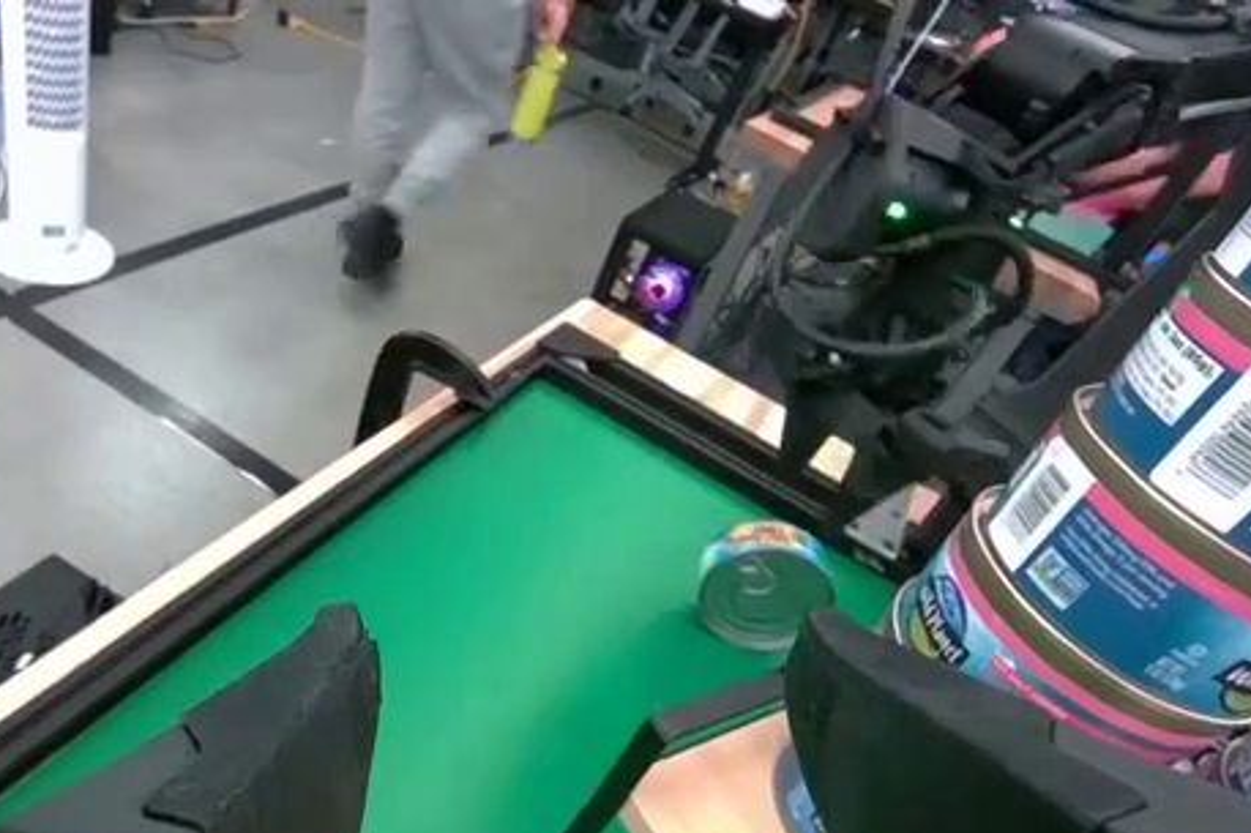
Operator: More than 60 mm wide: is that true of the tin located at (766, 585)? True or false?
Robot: true
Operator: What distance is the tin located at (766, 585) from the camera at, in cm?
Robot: 58.2 cm
